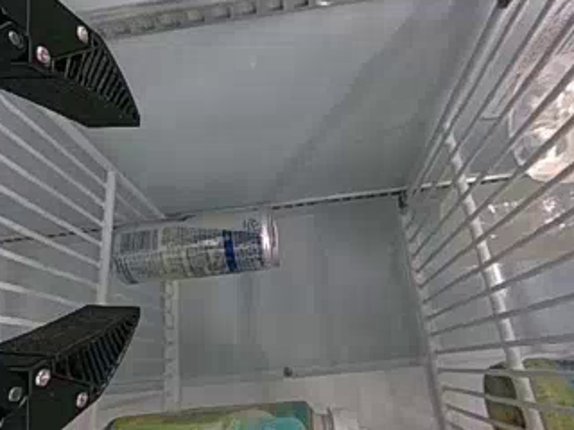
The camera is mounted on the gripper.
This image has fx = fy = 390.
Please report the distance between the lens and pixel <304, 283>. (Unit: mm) 467 mm.
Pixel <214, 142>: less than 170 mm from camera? No.
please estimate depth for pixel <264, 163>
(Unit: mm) 371 mm.
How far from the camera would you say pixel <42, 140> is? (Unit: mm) 271 mm.
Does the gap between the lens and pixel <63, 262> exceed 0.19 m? Yes.
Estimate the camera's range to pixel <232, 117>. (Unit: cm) 29.7 cm.
